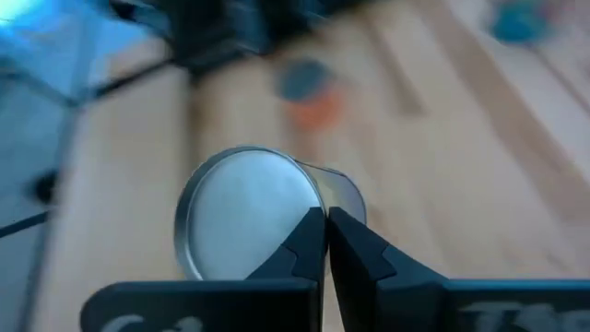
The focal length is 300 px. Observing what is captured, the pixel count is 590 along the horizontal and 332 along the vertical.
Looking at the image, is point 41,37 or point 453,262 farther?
point 41,37

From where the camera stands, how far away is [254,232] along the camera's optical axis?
115 millimetres

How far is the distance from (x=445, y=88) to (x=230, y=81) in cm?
30.4

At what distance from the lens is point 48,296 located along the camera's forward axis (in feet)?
1.126

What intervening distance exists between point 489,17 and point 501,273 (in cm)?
29.9

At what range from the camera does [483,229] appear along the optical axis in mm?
270

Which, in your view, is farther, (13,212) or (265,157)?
(13,212)

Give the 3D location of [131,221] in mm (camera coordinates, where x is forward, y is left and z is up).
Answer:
(350, 197, -62)

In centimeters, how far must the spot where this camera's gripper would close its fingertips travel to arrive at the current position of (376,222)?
20.9

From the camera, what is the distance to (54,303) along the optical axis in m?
0.336

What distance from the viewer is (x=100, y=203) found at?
14.96 inches

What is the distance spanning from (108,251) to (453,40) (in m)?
0.483

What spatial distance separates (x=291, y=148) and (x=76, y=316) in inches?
11.89

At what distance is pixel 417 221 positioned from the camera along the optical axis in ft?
0.955

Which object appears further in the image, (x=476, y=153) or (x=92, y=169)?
(x=92, y=169)

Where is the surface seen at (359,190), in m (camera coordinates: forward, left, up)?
(0.325, -0.066, -0.023)

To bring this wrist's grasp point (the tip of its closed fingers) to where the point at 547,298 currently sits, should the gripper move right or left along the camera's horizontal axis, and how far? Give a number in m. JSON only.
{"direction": "right", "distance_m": 0.020}

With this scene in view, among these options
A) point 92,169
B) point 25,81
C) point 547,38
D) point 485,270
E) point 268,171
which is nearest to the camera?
point 268,171

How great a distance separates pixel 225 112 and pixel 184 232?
0.344 metres

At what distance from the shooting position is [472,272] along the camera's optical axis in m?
0.259

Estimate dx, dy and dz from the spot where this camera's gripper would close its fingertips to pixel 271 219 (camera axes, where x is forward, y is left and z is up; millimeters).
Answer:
(5, 20, -1)

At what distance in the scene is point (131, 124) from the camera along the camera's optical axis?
0.427 m

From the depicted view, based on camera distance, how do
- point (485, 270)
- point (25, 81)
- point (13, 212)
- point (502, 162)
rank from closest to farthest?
point (485, 270)
point (502, 162)
point (13, 212)
point (25, 81)

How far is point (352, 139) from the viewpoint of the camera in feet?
1.156

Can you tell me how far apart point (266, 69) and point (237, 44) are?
0.226 feet

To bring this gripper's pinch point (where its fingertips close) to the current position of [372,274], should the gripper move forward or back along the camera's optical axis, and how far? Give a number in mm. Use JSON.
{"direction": "back", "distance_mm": 47}

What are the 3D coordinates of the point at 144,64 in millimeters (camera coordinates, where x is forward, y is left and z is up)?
(493, 256, 174)
